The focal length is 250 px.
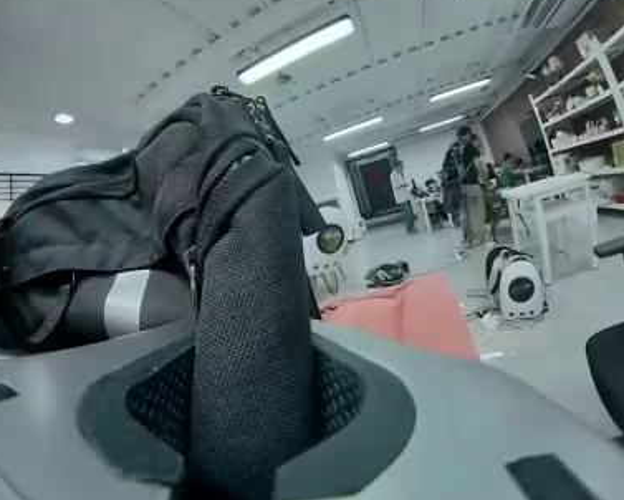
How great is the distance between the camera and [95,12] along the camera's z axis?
849 mm

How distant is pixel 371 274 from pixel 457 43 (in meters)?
3.631

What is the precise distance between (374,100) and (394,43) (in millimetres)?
1757

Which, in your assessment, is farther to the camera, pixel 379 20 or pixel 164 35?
pixel 379 20

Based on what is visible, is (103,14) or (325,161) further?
(325,161)

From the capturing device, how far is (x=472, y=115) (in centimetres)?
552.6

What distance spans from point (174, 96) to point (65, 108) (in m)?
1.440

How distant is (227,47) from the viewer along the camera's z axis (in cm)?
174.4

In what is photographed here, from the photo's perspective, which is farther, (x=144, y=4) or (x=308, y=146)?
(x=308, y=146)

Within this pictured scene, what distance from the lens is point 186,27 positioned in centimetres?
142.5

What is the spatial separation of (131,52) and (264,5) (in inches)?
52.21

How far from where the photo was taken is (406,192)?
5795mm

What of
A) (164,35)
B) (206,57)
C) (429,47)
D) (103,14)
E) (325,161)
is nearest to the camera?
(103,14)

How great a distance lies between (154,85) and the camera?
6.709 feet

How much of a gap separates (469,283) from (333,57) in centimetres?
308.5

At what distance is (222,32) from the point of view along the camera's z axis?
165.5 cm

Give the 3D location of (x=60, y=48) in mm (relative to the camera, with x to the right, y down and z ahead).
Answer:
(-2052, -1621, 961)

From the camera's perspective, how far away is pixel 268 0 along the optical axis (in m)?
1.451

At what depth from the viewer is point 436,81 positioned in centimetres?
408.8

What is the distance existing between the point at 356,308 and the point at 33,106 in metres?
3.630

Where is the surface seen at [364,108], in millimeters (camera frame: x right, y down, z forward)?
(1210, -2856, 4705)

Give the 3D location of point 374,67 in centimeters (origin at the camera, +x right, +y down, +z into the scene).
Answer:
(106.5, -262.5, 312.5)

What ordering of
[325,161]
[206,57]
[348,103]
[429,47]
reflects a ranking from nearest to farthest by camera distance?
[206,57] → [429,47] → [348,103] → [325,161]
